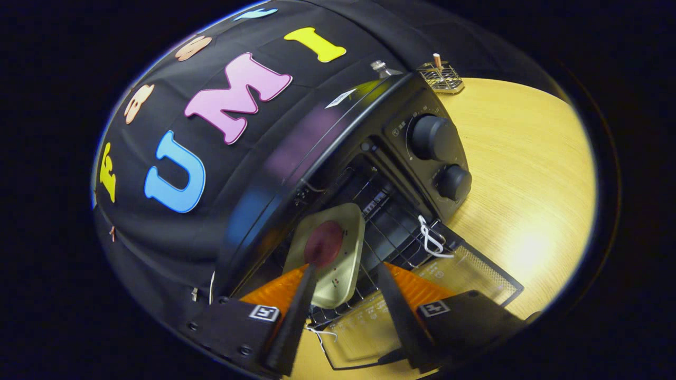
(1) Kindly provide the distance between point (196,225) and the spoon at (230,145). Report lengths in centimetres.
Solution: not found
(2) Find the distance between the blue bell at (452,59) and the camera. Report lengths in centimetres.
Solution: no blue bell visible
(3) Does the photo show a black toaster oven? True or false?
Solution: true
